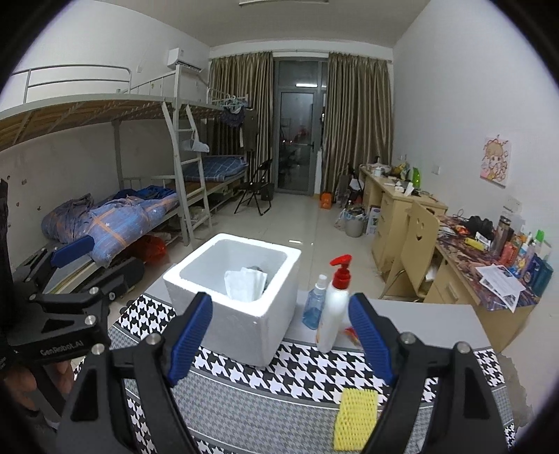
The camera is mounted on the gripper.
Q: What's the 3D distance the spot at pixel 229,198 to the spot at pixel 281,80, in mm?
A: 2371 millimetres
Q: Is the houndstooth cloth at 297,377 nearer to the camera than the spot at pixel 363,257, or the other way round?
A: the houndstooth cloth at 297,377
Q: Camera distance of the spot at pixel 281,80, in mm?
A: 3104 millimetres
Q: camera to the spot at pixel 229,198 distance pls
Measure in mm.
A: 3254 millimetres
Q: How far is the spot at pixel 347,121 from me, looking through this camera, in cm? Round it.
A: 307 centimetres
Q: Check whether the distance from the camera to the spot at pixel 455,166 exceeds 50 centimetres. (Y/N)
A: Y
